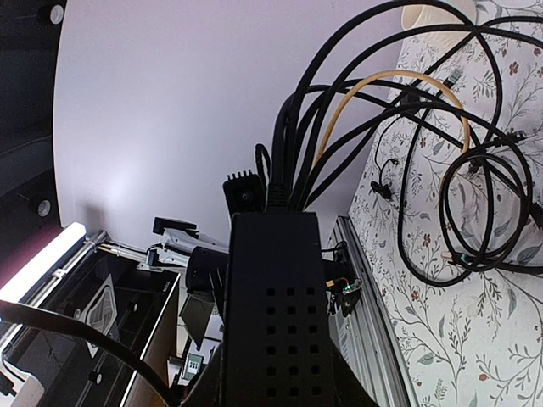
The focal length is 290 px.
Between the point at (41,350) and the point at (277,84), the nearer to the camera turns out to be the point at (277,84).
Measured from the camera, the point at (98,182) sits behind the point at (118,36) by 7.9 inches.
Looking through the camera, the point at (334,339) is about 22.8 inches away.
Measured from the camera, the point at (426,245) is 14.0 inches away.
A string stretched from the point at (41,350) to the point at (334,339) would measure 183.1 inches.
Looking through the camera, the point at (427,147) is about 16.0 inches away.
